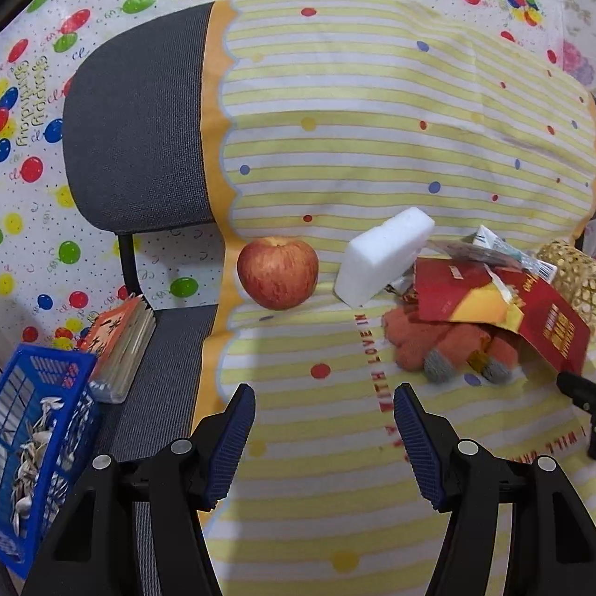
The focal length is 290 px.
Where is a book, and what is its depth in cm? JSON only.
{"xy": [118, 336], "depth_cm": 20.1}
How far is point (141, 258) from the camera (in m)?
0.399
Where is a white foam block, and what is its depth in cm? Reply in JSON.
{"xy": [380, 253], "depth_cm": 22.1}
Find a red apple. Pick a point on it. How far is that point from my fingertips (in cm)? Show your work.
Where the fingertips would meet: pixel (322, 393), depth: about 13.1 cm
Red apple: pixel (277, 271), depth: about 24.8 cm
Forward = object depth - fingertip depth = 24.8 - 13.1 = 11.7 cm
Right of the fingertips: about -4.0 cm
Down from the fingertips: about -7.6 cm
Straight-line distance = sqrt(forward^2 + right^2 + down^2) = sqrt(11.7^2 + (-4.0)^2 + (-7.6)^2) = 14.5 cm
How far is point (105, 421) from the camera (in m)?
0.175
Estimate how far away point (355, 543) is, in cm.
12.3
